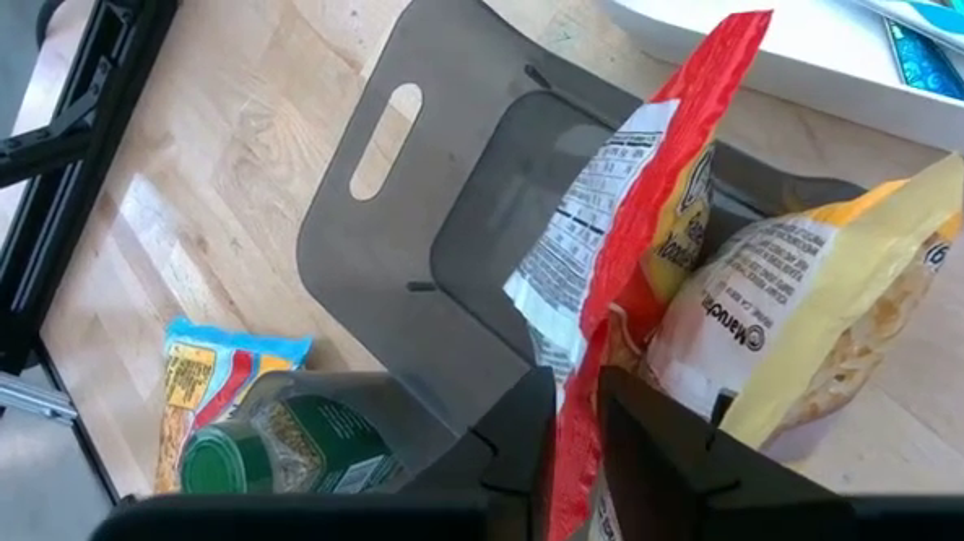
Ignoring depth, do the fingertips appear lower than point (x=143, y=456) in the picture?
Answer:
No.
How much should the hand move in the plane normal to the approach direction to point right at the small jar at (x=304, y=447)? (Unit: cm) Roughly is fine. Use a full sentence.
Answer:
To line the gripper up with the small jar at (x=304, y=447) in its own frame, it should move 11 cm left and 9 cm down.
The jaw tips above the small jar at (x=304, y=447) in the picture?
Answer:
Yes.
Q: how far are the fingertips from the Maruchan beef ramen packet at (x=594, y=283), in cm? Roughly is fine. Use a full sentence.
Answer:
Measured from the fingertips, the Maruchan beef ramen packet at (x=594, y=283) is 2 cm away.
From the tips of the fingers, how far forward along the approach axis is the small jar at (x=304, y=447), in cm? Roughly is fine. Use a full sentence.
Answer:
Along the tool axis, the small jar at (x=304, y=447) sits beyond the tool tip by 9 cm.
